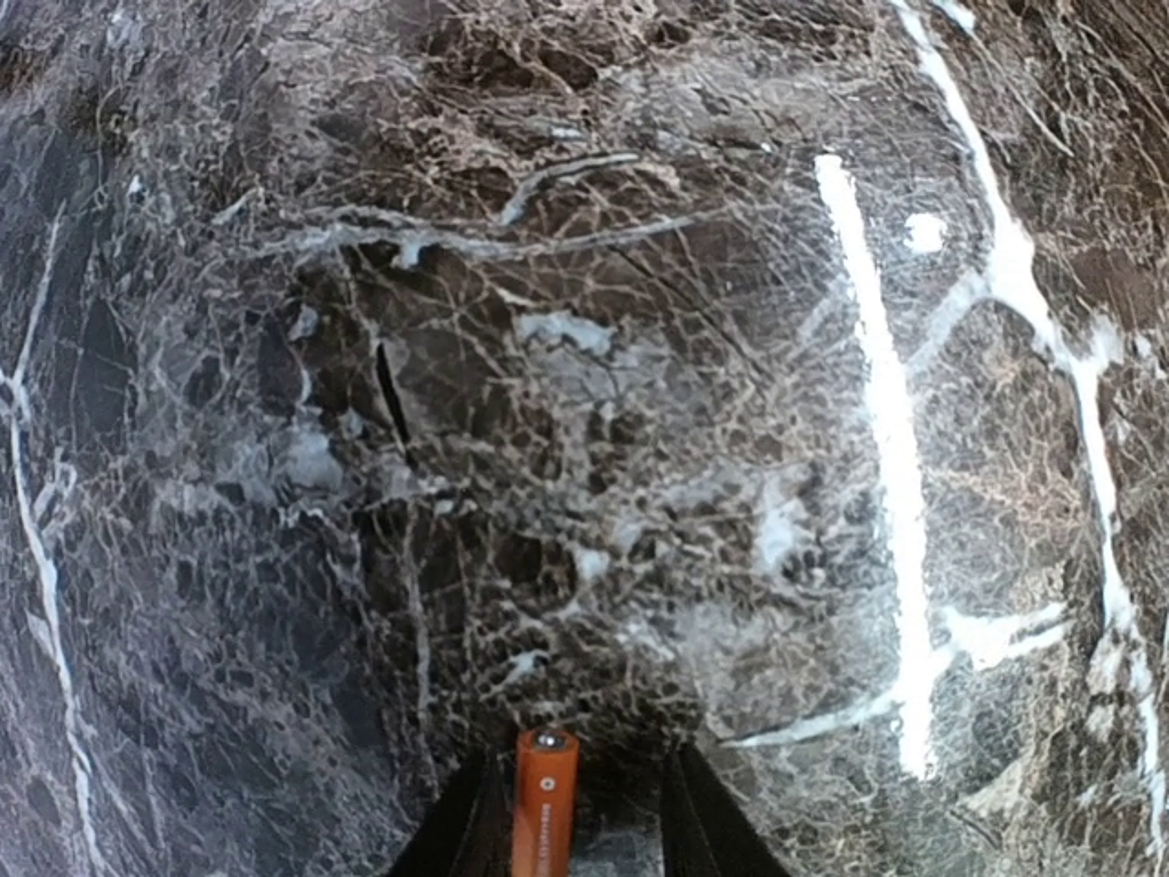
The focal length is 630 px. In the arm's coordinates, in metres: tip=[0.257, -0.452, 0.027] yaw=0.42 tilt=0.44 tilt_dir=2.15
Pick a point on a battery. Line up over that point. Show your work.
Battery: at (550, 750)
Spot straight below the gripper: (585, 769)
Offset right in the picture: about -0.006 m
Offset up in the picture: about 0.005 m
Picture right, in the arm's axes = (cos(yaw), sin(yaw)) = (cos(0.42), sin(0.42)) = (0.913, 0.408)
Picture up, in the arm's axes = (-sin(yaw), cos(yaw)) = (-0.408, 0.913)
Move = offset right * picture right + offset up * picture up = -0.006 * (0.913, 0.408) + 0.005 * (-0.408, 0.913) = (-0.008, 0.002) m
Goal = tip + move = (0.257, -0.452) + (-0.008, 0.002) = (0.249, -0.450) m
Length of the move = sqrt((-0.008)^2 + 0.002^2) = 0.008 m
Already lined up (within 0.02 m)? 0.008 < 0.02, so yes
